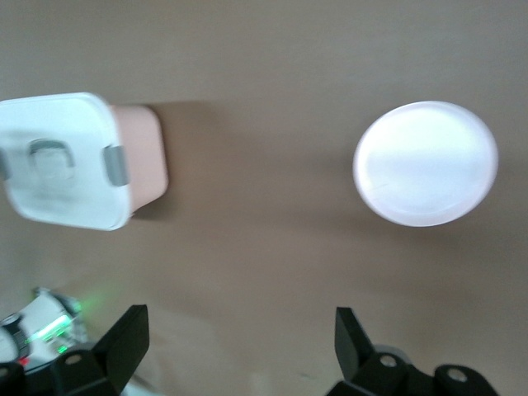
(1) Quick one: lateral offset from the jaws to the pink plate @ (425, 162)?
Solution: right: 25.1 cm
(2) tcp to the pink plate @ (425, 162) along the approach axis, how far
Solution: 31.9 cm
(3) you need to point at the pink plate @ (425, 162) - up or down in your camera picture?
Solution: up
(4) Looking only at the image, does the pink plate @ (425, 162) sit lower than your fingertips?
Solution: no
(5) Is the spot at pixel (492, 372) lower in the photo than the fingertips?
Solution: yes
